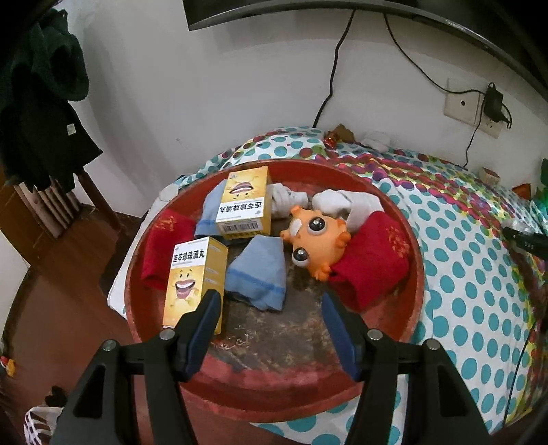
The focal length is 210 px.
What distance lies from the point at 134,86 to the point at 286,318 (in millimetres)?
814

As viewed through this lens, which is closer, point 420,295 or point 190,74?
point 420,295

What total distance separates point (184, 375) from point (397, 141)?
1.746 feet

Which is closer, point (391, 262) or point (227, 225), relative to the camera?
point (391, 262)

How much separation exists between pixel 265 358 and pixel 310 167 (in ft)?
0.873

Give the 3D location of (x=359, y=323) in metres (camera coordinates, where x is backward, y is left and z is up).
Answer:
(-0.082, -0.040, -0.039)

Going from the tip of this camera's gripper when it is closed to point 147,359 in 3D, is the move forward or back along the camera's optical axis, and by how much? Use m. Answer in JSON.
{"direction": "back", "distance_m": 0.073}

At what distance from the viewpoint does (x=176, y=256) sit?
0.201 m

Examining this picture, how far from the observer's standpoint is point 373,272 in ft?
0.537

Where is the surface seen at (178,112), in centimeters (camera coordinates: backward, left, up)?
(-52.2, 28.1, 37.9)

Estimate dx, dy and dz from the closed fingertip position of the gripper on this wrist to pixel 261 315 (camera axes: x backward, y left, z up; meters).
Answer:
(-0.071, 0.009, -0.045)

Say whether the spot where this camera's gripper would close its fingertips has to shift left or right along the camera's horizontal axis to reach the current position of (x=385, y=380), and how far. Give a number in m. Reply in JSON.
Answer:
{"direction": "right", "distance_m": 0.038}

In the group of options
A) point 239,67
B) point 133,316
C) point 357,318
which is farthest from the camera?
point 239,67

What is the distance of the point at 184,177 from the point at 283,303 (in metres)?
0.571

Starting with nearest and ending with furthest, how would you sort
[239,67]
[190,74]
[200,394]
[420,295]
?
1. [200,394]
2. [420,295]
3. [239,67]
4. [190,74]

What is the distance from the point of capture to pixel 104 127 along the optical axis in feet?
2.121

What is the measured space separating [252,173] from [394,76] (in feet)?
1.215

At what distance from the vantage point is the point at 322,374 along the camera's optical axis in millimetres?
153

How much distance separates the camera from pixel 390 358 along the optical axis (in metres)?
0.059

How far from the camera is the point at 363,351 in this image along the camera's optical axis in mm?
67

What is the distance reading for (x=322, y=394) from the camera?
0.127 metres

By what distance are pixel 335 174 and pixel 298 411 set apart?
0.951 ft

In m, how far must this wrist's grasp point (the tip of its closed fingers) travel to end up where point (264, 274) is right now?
0.062

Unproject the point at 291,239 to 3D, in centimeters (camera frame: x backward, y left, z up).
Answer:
(-21.8, -2.2, -0.4)

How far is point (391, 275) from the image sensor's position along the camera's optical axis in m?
0.167

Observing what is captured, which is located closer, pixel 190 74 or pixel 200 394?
pixel 200 394

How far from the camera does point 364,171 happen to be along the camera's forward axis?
1.137 ft
